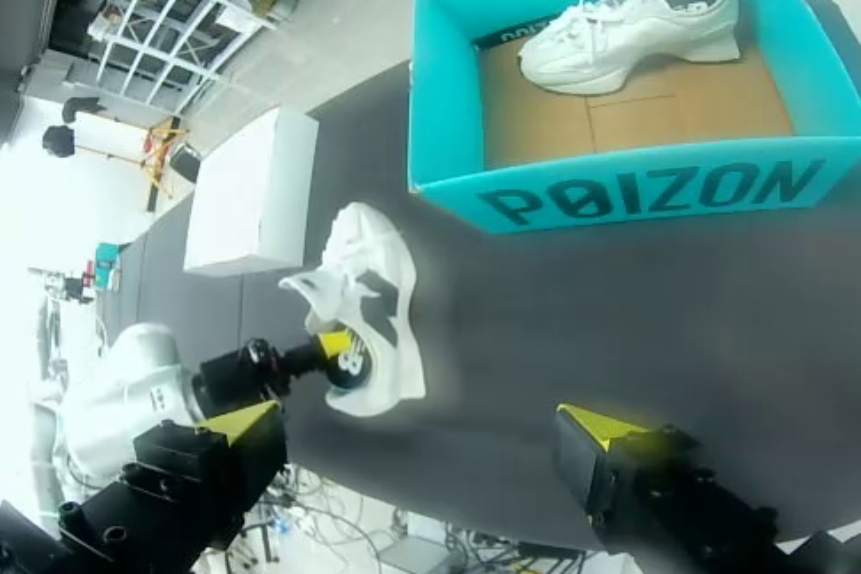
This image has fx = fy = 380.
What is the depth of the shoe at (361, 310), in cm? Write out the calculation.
Actual size ~ 13.9 cm
Endpoints: (310, 331), (412, 290)
Apparent size = sqrt((412 - 310)**2 + (331 - 290)**2) = 110 px
Distance = focal length * actual size / apparent size = 380 * 13.9 / 110 = 48.0 cm
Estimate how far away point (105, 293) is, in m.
2.50
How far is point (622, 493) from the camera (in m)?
0.07
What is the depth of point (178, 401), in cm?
31.3
